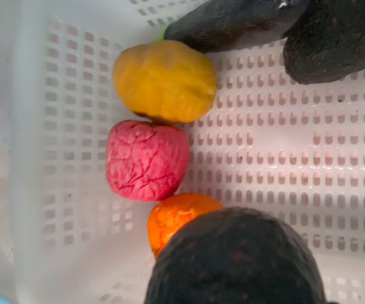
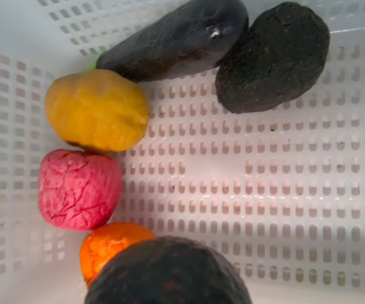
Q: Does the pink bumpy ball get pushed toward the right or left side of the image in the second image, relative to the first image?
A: left
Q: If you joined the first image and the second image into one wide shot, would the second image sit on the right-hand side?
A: yes
